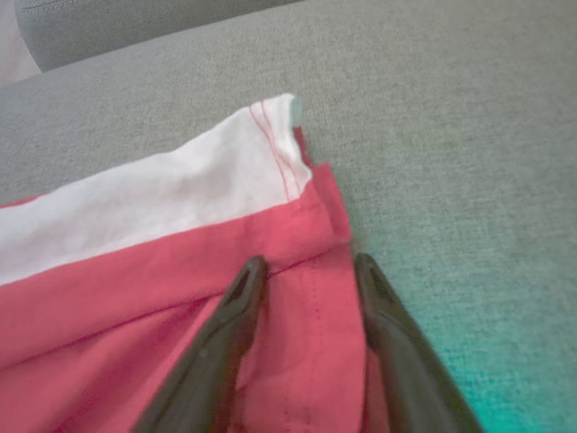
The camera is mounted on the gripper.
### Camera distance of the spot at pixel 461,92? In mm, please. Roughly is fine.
123 mm

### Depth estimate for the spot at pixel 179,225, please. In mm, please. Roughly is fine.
107 mm

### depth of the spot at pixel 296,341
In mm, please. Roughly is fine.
87 mm

